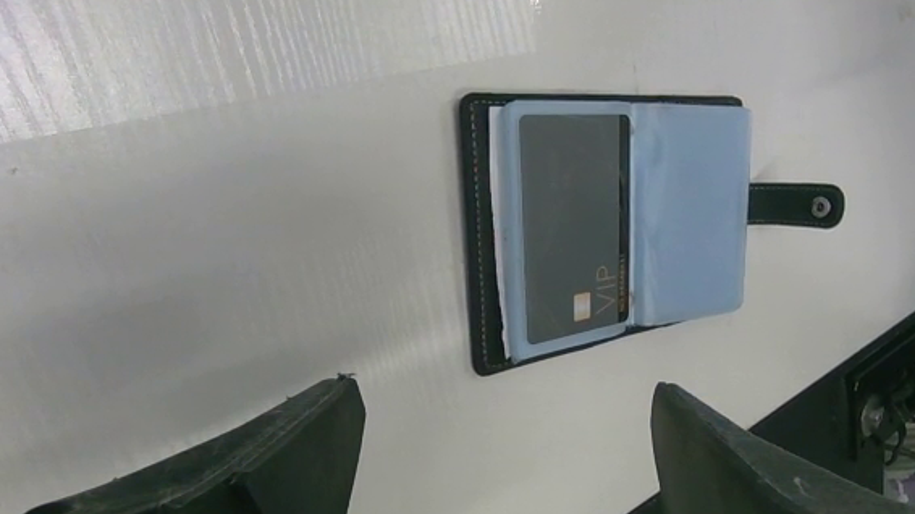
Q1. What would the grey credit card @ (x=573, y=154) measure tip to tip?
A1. 85 mm

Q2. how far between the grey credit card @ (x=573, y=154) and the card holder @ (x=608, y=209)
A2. 28 mm

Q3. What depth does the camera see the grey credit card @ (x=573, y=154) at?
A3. 242 mm

